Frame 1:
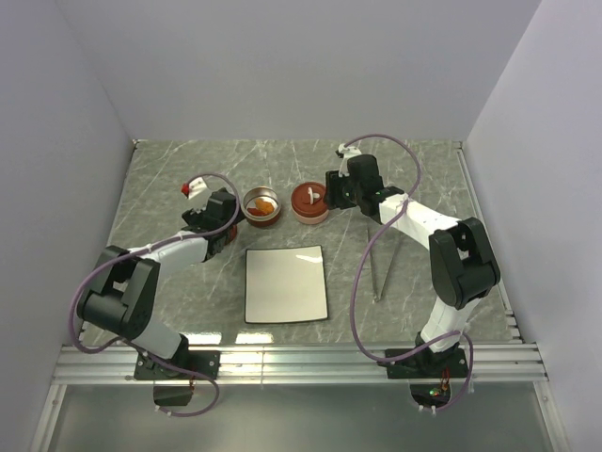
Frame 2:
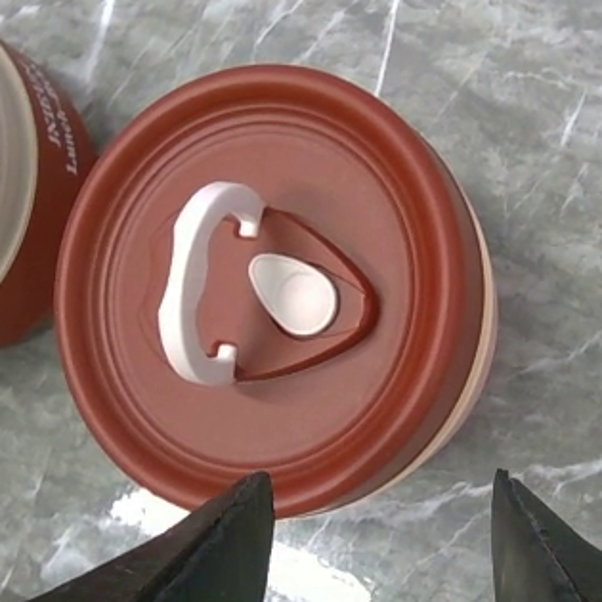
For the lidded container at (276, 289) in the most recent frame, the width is 5 in.
